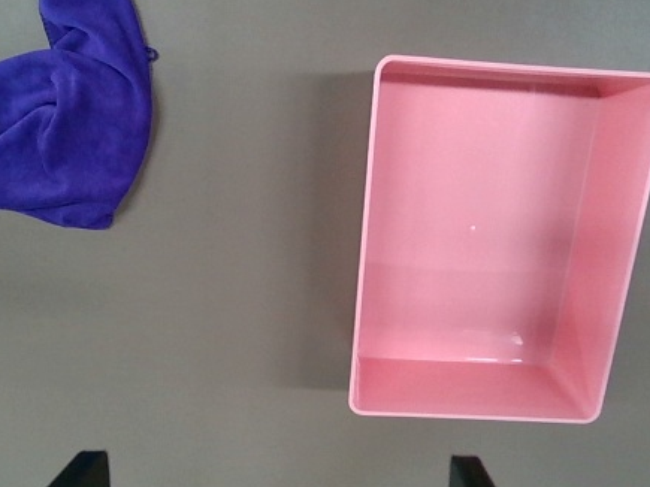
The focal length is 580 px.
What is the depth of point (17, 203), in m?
0.552
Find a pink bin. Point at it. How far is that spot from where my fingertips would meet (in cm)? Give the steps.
Where the fingertips would meet: at (285, 466), depth ≈ 16.4 cm
Pink bin: at (510, 172), depth ≈ 57.5 cm
Ahead = object depth − fingertip depth = 57.5 − 16.4 = 41.1 cm
Right of the fingertips ≈ 19.7 cm
Down from the fingertips ≈ -14.3 cm
Distance = √(ahead² + right² + down²) = √(41.1² + 19.7² + (-14.3)²) = 47.8 cm
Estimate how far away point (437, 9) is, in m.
0.531
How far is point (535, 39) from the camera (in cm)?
54.0
